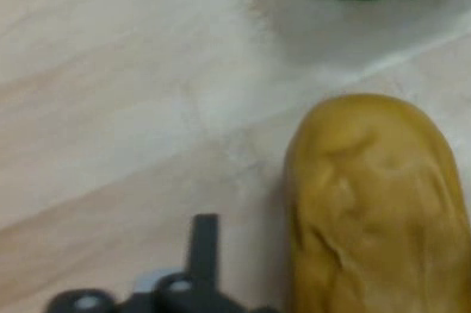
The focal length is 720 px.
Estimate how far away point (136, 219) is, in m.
0.241
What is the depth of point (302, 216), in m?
0.189
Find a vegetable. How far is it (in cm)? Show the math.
Position in the image: (382, 243)
Opposite edges: (291, 227), (467, 219)
Size in the image = sqrt((467 - 291)**2 + (227 - 219)**2) = 176 px
Actual size ~ 4.6 cm
Distance from the camera = focal length * actual size / size in the image = 720 * 4.6 / 176 = 18.8 cm
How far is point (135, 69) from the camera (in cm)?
25.6
